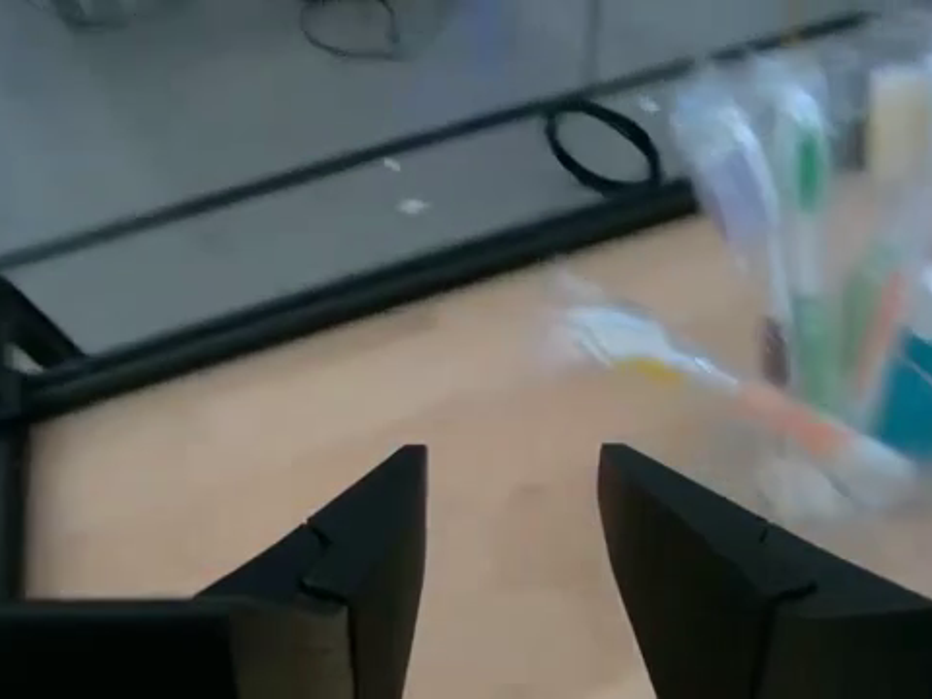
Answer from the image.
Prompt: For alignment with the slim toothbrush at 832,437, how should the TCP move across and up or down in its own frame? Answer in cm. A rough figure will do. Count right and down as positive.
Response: +12, +5

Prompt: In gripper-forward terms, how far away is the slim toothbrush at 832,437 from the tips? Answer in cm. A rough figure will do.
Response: 10

